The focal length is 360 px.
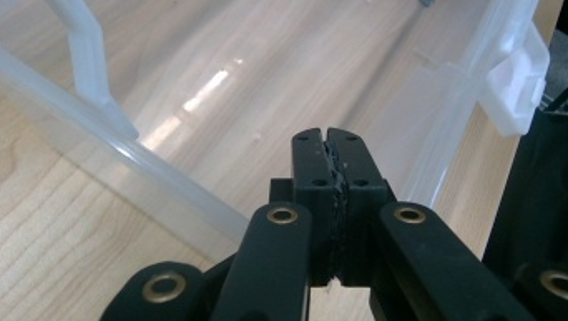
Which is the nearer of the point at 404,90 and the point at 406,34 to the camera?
the point at 404,90

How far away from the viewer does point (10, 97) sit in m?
0.203

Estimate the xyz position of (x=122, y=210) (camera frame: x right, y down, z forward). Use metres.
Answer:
(-0.084, 0.026, 0.189)

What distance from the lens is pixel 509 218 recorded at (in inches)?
9.80

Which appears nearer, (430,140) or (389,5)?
(430,140)

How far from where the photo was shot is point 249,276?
60 millimetres

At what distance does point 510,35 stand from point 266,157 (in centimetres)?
13.7

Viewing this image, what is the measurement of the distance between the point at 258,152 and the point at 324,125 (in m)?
0.049

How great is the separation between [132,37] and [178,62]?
34 mm

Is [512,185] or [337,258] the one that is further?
[512,185]

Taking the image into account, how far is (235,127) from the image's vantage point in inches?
8.72

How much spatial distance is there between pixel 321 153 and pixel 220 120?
5.12 inches

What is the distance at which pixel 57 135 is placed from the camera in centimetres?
19.1

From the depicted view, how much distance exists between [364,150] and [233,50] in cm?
16.8

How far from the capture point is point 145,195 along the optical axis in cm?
18.9

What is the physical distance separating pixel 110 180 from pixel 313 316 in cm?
12.7

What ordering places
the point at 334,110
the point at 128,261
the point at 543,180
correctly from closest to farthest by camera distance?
the point at 128,261 → the point at 334,110 → the point at 543,180

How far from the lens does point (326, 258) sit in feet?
0.286

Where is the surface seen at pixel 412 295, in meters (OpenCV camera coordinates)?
(0.022, 0.023, 0.060)

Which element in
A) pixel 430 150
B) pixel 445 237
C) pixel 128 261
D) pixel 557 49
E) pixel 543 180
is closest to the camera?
pixel 445 237

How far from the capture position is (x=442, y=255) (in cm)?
6.3

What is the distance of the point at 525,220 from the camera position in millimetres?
244

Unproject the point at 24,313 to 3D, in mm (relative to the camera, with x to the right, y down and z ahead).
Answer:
(-116, 68, 163)
